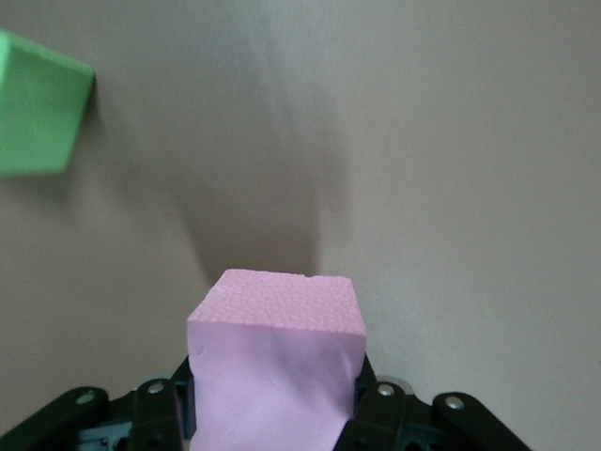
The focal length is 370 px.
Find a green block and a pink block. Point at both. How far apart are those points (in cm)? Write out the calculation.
Green block: at (37, 103), depth ≈ 17.4 cm
Pink block: at (274, 356), depth ≈ 12.4 cm
Difference across the image ≈ 15.7 cm
Depth difference = 17.4 − 12.4 = 5.0 cm
Distance = √(difference across the image² + depth difference²) = √(15.7² + 5.0²) = 16.5 cm
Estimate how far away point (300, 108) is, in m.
0.207
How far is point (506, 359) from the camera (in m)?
0.235
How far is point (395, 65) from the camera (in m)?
0.202
